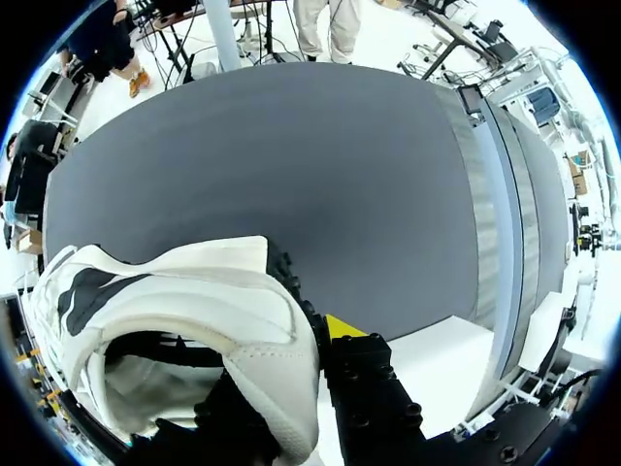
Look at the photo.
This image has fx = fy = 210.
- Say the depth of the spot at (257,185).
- Its depth is about 354 mm.
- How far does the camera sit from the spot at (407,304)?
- The camera is 378 mm from the spot at (407,304).
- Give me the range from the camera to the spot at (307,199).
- I'd estimate 363 mm.
